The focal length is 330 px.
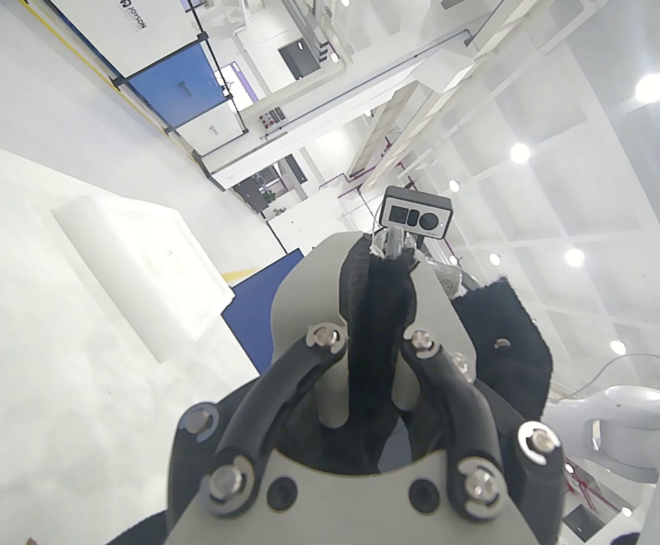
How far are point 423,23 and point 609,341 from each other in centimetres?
500.8

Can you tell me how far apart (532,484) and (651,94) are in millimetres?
3964

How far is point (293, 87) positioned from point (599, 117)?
392.9 centimetres

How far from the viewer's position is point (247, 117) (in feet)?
16.68

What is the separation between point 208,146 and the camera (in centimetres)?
521.3

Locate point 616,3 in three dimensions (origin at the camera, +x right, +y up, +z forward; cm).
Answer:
(237.7, 223.9, 232.1)

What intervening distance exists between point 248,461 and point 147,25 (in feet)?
14.34

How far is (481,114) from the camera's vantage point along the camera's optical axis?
14.392 feet

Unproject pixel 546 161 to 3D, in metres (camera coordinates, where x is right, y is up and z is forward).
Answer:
(2.690, 1.380, 3.834)

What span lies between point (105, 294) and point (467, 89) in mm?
5249

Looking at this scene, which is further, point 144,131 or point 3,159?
point 144,131

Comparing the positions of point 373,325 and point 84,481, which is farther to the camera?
point 84,481

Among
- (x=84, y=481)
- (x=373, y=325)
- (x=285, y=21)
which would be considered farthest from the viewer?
(x=285, y=21)

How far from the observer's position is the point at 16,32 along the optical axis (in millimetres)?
1947

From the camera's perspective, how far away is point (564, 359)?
5.44 metres

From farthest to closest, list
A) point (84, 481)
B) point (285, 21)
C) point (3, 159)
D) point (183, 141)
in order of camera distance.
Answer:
point (285, 21) → point (183, 141) → point (3, 159) → point (84, 481)

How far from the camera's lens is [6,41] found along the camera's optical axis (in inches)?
70.42

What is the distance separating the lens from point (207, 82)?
4.23 metres

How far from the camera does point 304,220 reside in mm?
6863

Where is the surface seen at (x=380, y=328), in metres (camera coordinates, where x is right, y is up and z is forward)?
(0.017, -0.019, 0.112)

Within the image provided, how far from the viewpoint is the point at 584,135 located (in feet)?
10.59

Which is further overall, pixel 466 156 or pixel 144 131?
pixel 466 156

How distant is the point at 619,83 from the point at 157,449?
13.472ft
